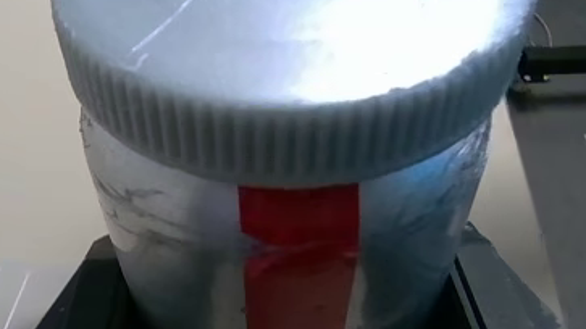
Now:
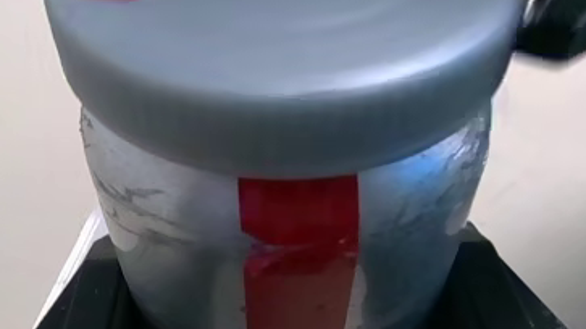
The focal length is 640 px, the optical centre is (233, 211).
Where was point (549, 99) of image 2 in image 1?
hidden
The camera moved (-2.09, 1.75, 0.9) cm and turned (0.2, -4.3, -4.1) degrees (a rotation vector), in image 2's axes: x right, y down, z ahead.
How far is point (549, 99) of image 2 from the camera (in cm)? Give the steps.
Match in image 1: hidden, so can't triangulate
Estimated depth ≈ 36.2 cm
